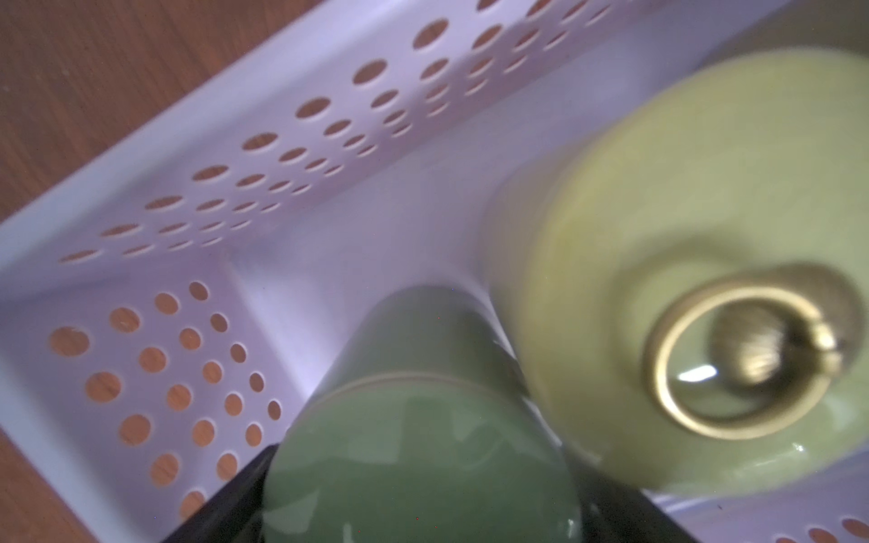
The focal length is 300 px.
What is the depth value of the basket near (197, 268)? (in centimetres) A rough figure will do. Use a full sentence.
The depth at the basket near (197, 268) is 14 cm.
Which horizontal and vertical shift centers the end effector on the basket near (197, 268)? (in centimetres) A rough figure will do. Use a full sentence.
The gripper is lined up with the basket near (197, 268) once it moves 11 cm left and 3 cm up.
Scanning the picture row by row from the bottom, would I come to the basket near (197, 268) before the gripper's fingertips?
No.
